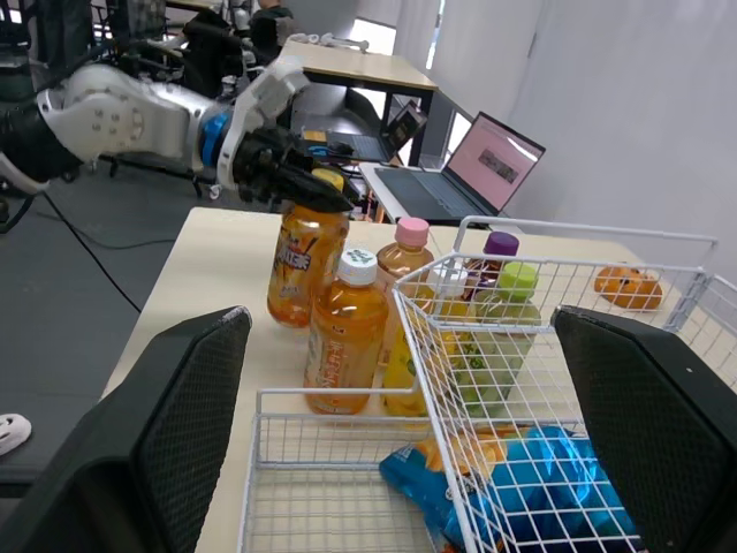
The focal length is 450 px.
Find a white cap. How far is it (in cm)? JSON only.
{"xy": [357, 270], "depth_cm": 36.0}
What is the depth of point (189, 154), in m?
0.383
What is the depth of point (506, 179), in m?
1.078
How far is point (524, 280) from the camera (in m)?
0.401
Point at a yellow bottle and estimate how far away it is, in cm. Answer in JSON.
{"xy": [439, 296], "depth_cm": 34.5}
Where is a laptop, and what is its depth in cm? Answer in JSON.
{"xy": [495, 158], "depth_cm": 113.6}
